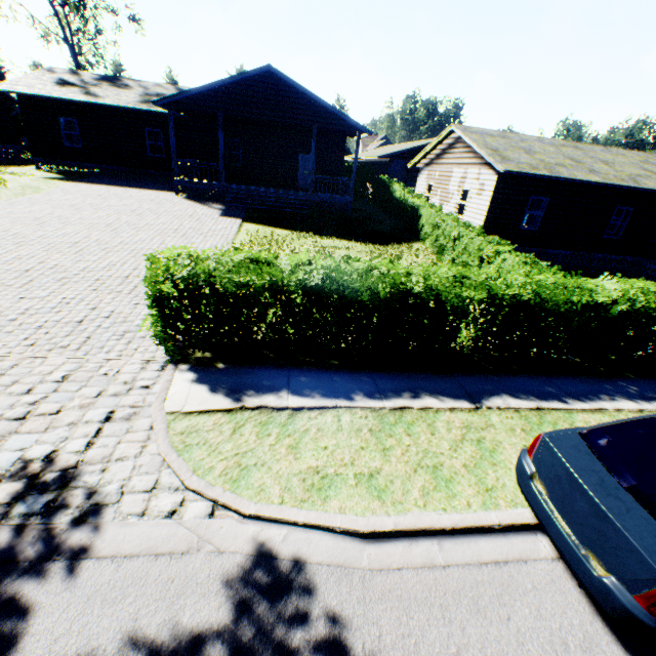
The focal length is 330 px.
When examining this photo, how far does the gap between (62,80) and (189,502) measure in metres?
29.6

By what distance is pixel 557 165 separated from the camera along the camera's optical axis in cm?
1593

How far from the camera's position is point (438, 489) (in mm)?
4309

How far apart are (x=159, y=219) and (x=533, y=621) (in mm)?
16452

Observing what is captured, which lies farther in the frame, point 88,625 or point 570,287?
point 570,287

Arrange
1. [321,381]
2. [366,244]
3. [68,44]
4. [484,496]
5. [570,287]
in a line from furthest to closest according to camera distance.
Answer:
[68,44], [366,244], [570,287], [321,381], [484,496]

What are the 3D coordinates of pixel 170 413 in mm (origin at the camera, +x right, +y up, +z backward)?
(-2406, -1309, -5016)

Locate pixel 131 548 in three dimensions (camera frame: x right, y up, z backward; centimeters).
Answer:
(-201, -226, -336)

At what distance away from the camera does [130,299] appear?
27.1 ft

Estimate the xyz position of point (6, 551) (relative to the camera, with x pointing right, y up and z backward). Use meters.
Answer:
(-3.14, -2.19, -3.20)

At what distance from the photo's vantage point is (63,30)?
1207 inches

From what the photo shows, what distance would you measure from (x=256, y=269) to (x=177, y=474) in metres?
3.40

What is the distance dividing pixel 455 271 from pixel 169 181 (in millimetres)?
21733

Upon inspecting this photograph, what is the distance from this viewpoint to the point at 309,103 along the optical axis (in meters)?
17.4

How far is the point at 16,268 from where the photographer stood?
8977 millimetres

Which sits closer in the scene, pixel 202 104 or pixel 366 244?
pixel 366 244

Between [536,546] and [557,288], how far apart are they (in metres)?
5.60

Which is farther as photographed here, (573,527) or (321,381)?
(321,381)

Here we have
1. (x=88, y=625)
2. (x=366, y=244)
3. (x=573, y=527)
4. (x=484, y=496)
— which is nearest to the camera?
(x=88, y=625)

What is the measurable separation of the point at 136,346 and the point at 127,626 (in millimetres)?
4940

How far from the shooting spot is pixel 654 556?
2727 millimetres

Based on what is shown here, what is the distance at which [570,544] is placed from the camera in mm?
3279

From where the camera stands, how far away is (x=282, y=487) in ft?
13.4
